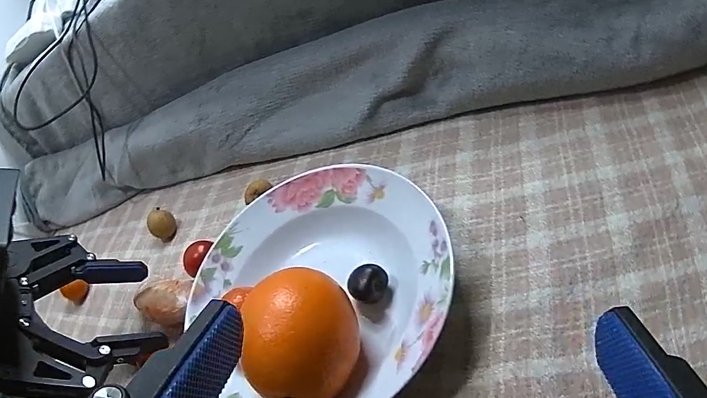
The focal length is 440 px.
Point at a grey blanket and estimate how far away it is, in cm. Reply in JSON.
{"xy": [430, 63], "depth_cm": 31.7}
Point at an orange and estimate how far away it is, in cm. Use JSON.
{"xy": [300, 349], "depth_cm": 17.5}
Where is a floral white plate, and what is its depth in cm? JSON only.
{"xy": [332, 218], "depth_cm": 28.5}
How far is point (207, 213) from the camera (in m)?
0.36
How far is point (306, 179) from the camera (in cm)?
29.3
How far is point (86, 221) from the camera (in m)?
0.44
